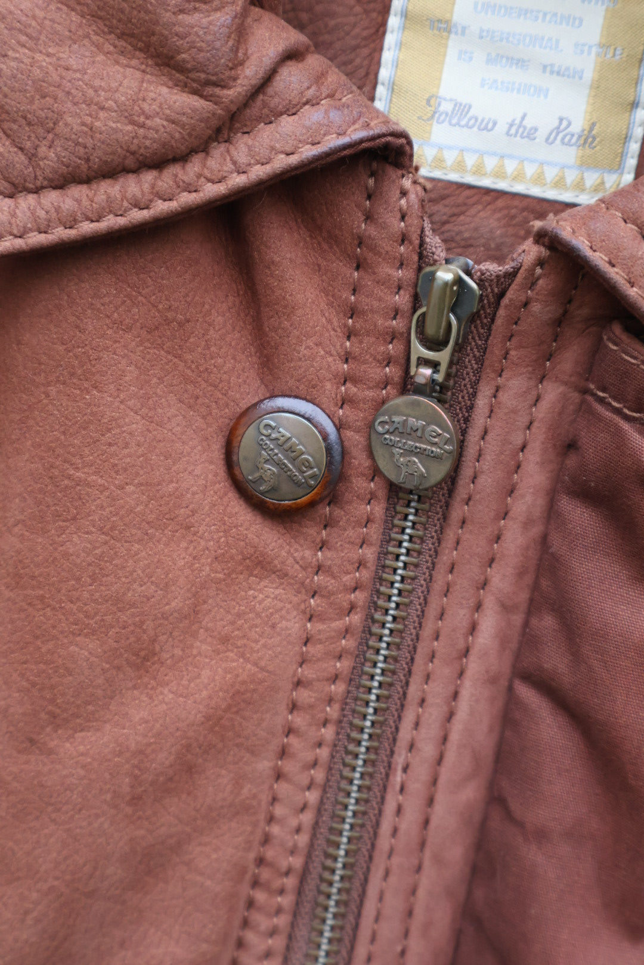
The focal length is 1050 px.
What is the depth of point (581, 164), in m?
0.228
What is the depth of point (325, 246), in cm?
19.9
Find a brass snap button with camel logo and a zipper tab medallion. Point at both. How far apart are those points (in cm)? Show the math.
Brass snap button with camel logo: pixel (284, 454), depth ~ 19.8 cm
Zipper tab medallion: pixel (432, 358), depth ~ 19.5 cm
Gap in the image plane ~ 3.3 cm
Depth gap = 19.8 - 19.5 = 0.3 cm
Distance = sqrt(gap in the image plane**2 + depth gap**2) = sqrt(3.3**2 + 0.3**2) = 3.3 cm
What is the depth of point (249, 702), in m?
0.209
